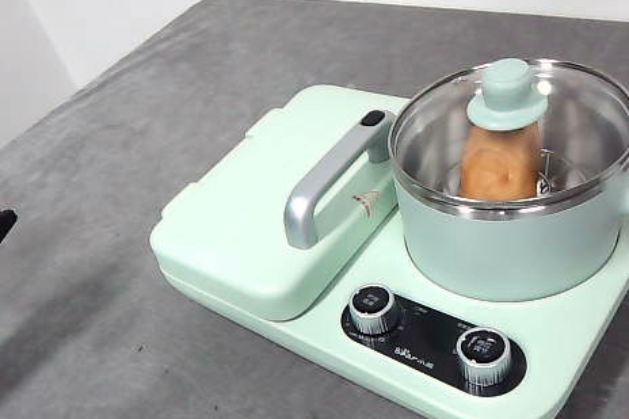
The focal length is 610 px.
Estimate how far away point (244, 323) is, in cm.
49.9
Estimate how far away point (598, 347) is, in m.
0.444
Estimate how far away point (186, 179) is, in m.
0.714
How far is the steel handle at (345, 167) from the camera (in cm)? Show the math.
True size: about 13.0 cm
Edge pixels: (286, 237), (391, 114)
Apparent size = sqrt((391 - 286)^2 + (237 - 114)^2) = 162 px
Depth = focal length * true size / apparent size = 610 * 13.0 / 162 = 49.0 cm
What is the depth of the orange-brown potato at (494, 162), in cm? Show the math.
True size: about 4.8 cm
Edge pixels: (462, 162), (538, 162)
Apparent size = 538 - 462 = 76 px
Depth = focal length * true size / apparent size = 610 * 4.8 / 76 = 38.5 cm
